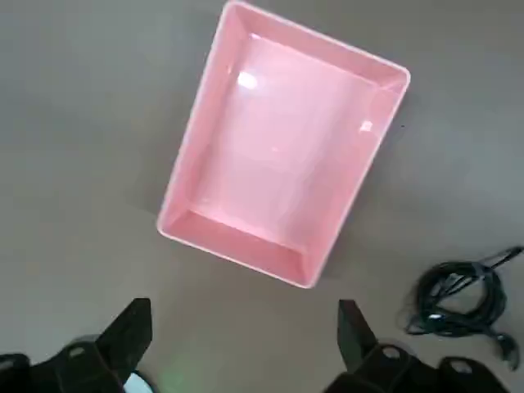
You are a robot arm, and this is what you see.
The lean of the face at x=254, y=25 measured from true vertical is 5 deg.
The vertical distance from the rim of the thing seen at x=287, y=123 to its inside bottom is 93 millimetres.
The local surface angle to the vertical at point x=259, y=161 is 89 deg.
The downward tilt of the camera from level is 75 deg.
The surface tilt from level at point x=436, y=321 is 3 deg.
